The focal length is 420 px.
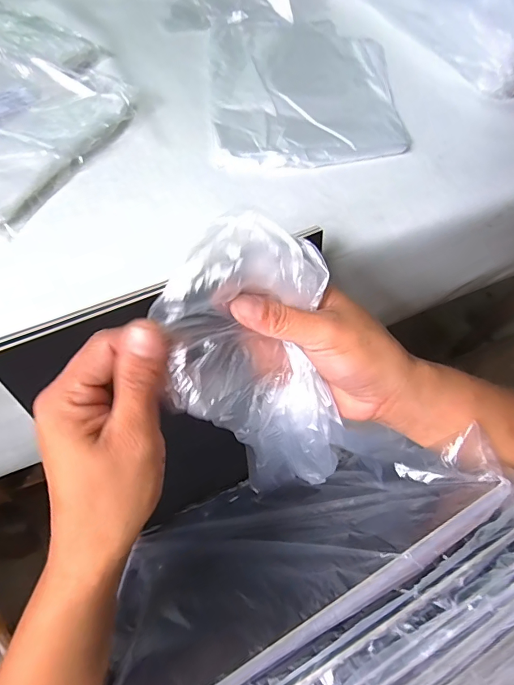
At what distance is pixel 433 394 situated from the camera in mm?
247

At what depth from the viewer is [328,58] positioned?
552 millimetres

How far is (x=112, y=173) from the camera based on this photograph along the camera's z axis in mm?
411

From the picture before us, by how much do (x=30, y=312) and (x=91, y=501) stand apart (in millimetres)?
194

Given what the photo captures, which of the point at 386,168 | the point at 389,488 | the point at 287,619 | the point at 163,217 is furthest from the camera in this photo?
the point at 386,168

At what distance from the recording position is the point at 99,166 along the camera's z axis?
0.417 m

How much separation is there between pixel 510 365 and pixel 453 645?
3.501 feet

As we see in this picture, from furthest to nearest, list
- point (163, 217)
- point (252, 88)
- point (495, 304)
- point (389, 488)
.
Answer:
point (495, 304), point (252, 88), point (163, 217), point (389, 488)

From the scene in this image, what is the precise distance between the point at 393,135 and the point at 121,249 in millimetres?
314

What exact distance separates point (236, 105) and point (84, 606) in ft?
1.613

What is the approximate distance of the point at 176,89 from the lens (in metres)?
0.501

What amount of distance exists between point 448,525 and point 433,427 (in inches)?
2.16

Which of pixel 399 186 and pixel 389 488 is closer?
pixel 389 488

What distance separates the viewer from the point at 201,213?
1.274 ft

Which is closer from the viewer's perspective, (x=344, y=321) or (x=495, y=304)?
(x=344, y=321)

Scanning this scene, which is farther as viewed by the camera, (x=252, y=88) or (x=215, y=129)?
(x=252, y=88)

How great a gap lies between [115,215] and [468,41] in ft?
1.578

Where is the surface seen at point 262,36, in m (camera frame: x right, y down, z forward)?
(0.008, -0.429, 0.594)

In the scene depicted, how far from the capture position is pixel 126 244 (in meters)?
0.371

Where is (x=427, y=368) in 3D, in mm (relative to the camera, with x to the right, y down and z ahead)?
(98, 15, 244)

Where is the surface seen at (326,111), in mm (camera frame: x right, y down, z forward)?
(79, -263, 482)

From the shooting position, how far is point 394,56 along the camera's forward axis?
1.878 feet

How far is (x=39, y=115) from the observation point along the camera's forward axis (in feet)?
1.424
